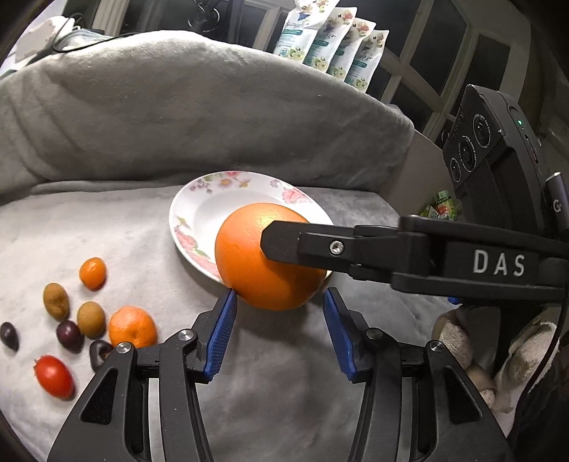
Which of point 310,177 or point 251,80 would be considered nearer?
point 251,80

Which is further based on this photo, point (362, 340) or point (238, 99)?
point (238, 99)

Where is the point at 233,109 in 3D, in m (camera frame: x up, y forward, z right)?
(0.149, 0.222, -0.055)

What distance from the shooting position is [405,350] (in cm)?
6.5

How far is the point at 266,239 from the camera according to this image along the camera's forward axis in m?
0.100

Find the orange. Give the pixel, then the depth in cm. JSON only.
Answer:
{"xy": [255, 272], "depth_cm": 10.7}

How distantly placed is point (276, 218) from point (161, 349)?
0.086 m

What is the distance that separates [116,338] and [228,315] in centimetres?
8.2

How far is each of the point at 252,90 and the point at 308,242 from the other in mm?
224

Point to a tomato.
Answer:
(54,375)

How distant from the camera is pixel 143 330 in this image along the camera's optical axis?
0.360 ft

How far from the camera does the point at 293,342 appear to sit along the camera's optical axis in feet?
0.533

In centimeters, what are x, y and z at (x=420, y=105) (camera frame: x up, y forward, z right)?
(103.0, 122.2, 109.7)

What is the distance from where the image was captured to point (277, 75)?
0.705ft

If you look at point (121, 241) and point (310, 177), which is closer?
point (121, 241)

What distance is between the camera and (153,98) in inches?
6.70

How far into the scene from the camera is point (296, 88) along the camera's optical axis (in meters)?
0.237

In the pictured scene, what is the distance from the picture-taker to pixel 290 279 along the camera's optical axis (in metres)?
0.107

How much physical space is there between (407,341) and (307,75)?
34.3 centimetres
